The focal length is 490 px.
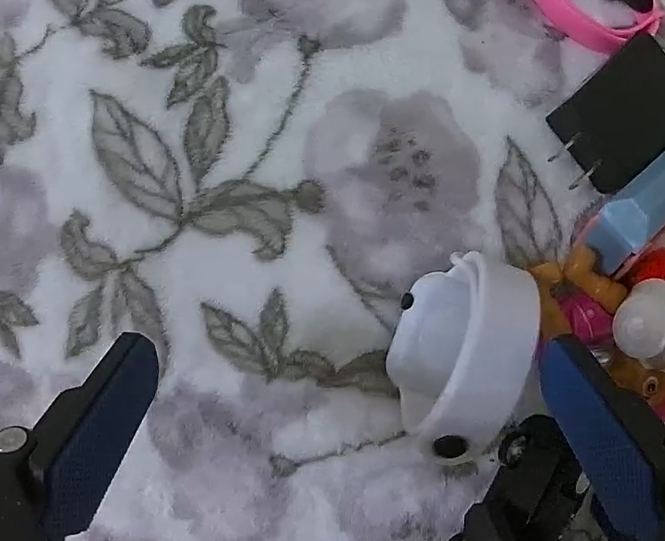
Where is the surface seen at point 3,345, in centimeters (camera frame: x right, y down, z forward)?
(-12.4, 3.3, 15.2)

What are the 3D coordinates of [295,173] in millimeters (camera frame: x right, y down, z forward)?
(-13, -32, 160)

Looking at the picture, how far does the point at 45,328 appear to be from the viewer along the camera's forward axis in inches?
6.05

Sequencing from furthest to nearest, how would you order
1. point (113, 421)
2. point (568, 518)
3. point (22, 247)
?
1. point (22, 247)
2. point (568, 518)
3. point (113, 421)

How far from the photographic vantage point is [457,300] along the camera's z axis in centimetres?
14.8

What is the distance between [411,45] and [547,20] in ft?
0.210

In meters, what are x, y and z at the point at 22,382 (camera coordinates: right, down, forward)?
(-0.115, 0.046, 0.152)

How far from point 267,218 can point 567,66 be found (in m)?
0.133

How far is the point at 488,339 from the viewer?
115mm

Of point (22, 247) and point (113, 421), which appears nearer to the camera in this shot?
point (113, 421)

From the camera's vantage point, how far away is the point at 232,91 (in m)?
0.161

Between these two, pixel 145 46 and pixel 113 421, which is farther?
pixel 145 46

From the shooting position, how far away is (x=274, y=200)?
0.524 feet

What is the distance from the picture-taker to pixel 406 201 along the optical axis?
0.161m

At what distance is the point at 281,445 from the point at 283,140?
103 mm

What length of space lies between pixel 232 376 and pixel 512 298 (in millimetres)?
91

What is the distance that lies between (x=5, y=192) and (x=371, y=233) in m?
0.140

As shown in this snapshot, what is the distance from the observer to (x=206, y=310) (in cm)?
15.7

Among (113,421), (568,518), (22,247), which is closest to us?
(113,421)

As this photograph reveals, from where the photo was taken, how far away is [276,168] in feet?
0.526

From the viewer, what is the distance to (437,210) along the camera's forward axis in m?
0.162

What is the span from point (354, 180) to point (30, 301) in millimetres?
127
